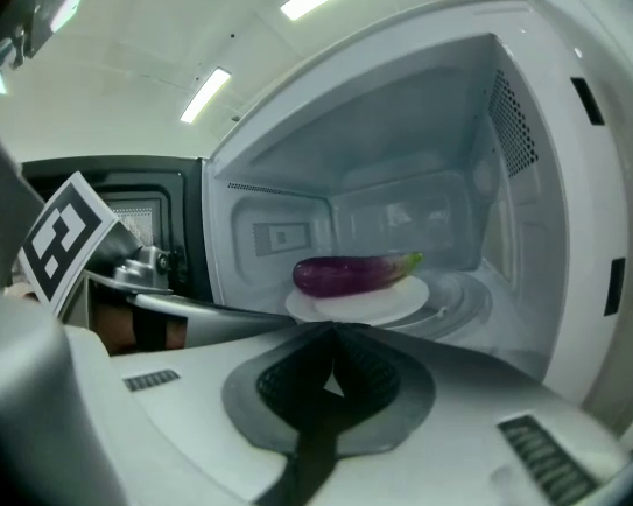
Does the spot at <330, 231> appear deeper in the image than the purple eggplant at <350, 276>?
yes
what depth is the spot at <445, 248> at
264 millimetres
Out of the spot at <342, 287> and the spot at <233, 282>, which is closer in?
the spot at <342, 287>
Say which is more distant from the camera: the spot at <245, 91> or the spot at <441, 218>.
the spot at <245, 91>
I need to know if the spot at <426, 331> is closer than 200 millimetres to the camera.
yes
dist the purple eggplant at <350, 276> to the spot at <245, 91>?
3660 millimetres
